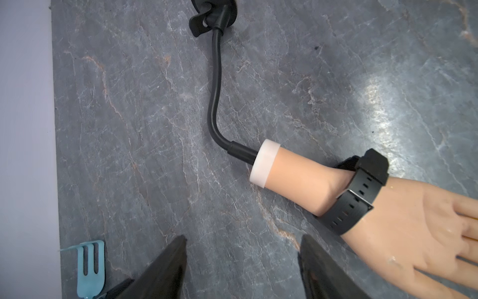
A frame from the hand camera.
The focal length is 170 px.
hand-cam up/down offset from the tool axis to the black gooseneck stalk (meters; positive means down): -0.139
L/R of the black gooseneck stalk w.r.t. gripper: left
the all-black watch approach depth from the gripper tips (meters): 0.041
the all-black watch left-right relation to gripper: right
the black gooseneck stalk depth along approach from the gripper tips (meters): 0.218
